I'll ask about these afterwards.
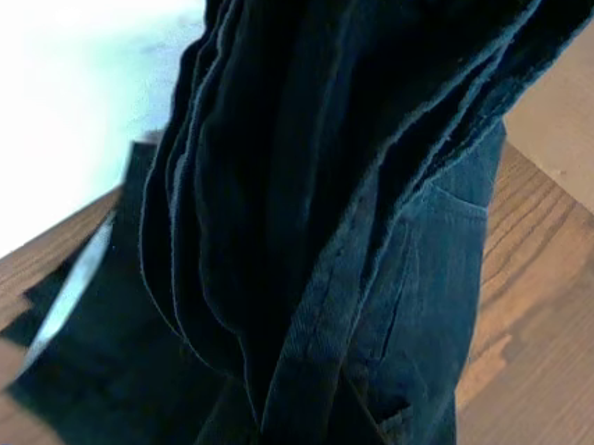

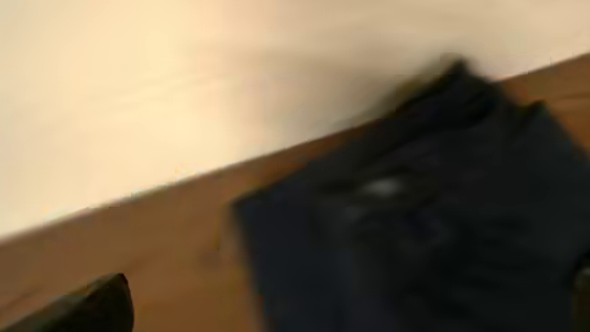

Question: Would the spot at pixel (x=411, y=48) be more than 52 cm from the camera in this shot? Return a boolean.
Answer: false

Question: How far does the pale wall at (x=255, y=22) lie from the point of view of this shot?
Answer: ~32.5 cm

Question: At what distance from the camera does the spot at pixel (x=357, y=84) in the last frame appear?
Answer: ~42.0 cm

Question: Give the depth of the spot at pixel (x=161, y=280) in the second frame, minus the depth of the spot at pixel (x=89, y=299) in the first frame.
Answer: 6.5 cm

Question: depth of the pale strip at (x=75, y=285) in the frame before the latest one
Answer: ~39.2 cm

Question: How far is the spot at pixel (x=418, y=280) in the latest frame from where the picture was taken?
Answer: ~34.5 cm

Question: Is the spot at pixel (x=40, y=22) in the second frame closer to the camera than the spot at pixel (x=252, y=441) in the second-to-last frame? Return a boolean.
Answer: false

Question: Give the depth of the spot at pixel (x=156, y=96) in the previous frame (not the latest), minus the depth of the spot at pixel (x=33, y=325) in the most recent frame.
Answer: 30.4 cm

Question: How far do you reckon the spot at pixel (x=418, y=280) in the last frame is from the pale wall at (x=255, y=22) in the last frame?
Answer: ~23.1 cm

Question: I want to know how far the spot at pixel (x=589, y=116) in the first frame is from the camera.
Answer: ~39.3 cm

